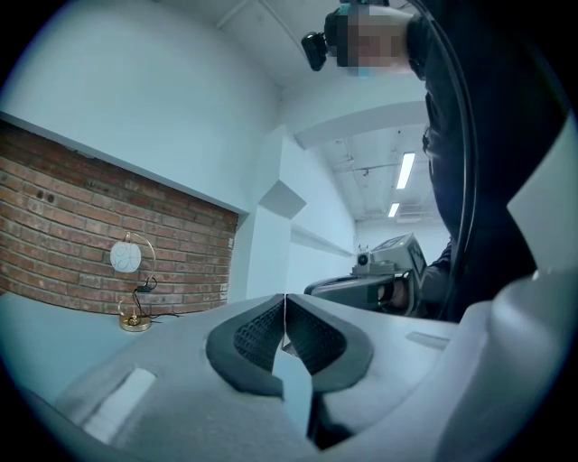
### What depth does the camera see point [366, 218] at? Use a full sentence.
In camera coordinates, point [366, 218] has a depth of 5.373 metres.

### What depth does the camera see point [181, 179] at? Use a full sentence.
In camera coordinates, point [181, 179] has a depth of 0.527 metres.

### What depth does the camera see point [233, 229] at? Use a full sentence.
In camera coordinates, point [233, 229] has a depth of 0.932 metres.

